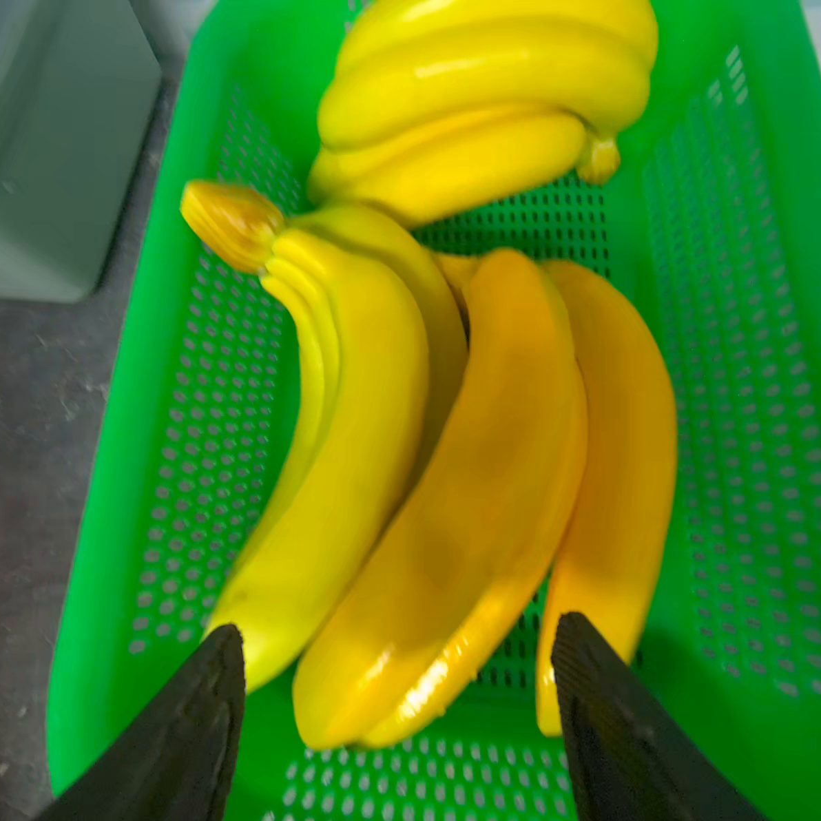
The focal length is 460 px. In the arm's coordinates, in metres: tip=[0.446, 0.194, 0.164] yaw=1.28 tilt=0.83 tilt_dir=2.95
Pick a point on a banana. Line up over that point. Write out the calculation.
Banana: pixel (465, 521)
Spot straight below the gripper: (412, 639)
Error right in the image ≈ 0.017 m
Error up in the image ≈ 0.033 m
Image right, in the arm's axes = (cos(yaw), sin(yaw)) = (cos(1.28), sin(1.28)) = (0.287, 0.958)
Image up, in the arm's axes = (-sin(yaw), cos(yaw)) = (-0.958, 0.287)
Move = error right × image right + error up × image up = 0.017 × (0.287, 0.958) + 0.033 × (-0.958, 0.287) = (-0.027, 0.026) m
Target = tip + move = (0.446, 0.194) + (-0.027, 0.026) = (0.419, 0.220) m
Length of the move = √((-0.027)² + 0.026²) = 0.037 m
Lined up before moving (within 0.02 m)? 0.037 ≥ 0.02, so no
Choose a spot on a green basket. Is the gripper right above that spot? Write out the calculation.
Green basket: pixel (804, 658)
Spot straight below the gripper: (412, 639)
Error right in the image ≈ 0.129 m
Error up in the image ≈ -0.006 m
Image right, in the arm's axes = (cos(yaw), sin(yaw)) = (cos(1.28), sin(1.28)) = (0.287, 0.958)
Image up, in the arm's axes = (-sin(yaw), cos(yaw)) = (-0.958, 0.287)
Move = error right × image right + error up × image up = 0.129 × (0.287, 0.958) + (-0.006) × (-0.958, 0.287) = (0.043, 0.122) m
Target = tip + move = (0.446, 0.194) + (0.043, 0.122) = (0.489, 0.316) m
Length of the move = √(0.043² + 0.122²) = 0.129 m
Lined up (within 0.02 m)? 0.129 ≥ 0.02, so no
